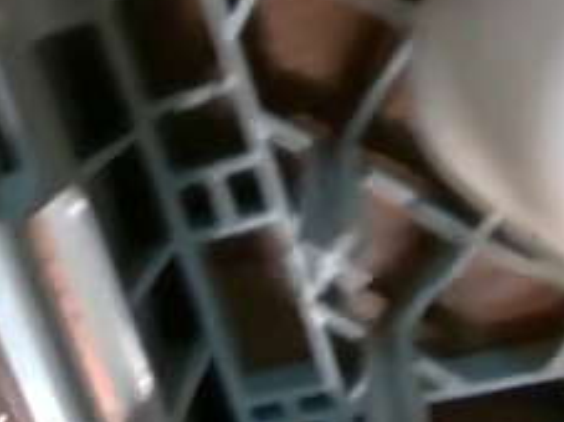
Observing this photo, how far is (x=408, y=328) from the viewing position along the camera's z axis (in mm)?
222

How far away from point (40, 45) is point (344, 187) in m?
0.083

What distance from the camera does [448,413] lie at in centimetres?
23.6

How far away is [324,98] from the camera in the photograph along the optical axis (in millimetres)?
215

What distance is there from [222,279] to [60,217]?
0.075m

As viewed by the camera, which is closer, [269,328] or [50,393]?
[50,393]

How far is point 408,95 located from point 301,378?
0.275 ft

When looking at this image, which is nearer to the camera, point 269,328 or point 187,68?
point 187,68

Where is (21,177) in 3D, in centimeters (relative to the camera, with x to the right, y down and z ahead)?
(-5.0, -0.7, 14.9)

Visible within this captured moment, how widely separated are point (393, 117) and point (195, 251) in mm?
62

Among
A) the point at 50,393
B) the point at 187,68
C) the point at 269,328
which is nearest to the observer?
the point at 50,393

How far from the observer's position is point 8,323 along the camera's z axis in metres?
0.137

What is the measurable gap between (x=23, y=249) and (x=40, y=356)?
0.020 m

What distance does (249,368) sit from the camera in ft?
0.780

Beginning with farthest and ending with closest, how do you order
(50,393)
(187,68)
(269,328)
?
(269,328), (187,68), (50,393)

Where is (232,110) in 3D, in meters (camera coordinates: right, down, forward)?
(-0.014, -0.026, 0.213)

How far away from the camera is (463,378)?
0.761 feet

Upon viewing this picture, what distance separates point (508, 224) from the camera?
216 mm

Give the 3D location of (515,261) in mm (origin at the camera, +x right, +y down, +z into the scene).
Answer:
(58, 14, 219)

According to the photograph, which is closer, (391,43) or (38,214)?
(38,214)

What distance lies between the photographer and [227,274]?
0.745 feet

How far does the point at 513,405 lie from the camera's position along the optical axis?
0.770 feet

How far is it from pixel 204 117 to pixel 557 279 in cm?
9.9
